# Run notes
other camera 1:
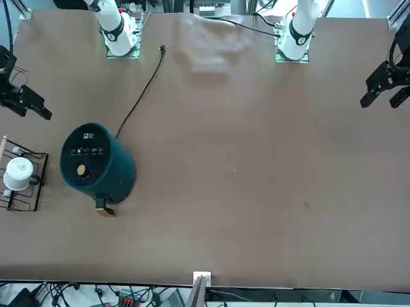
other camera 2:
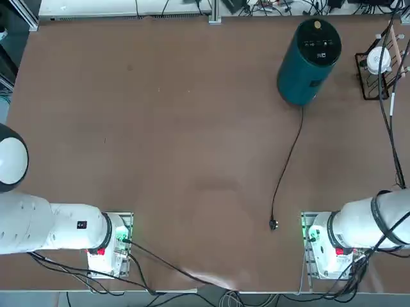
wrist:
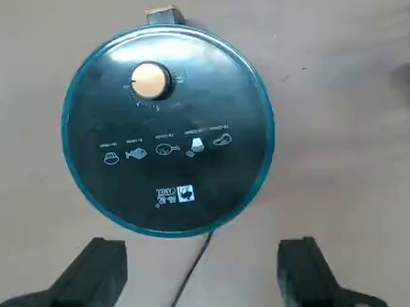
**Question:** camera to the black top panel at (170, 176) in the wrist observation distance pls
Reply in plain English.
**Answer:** From where the picture was taken, the black top panel at (170, 176) in the wrist observation is about 34.7 centimeters away.

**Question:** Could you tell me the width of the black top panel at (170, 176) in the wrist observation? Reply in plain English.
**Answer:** Measured across, the black top panel at (170, 176) in the wrist observation comes to 20.9 centimeters.

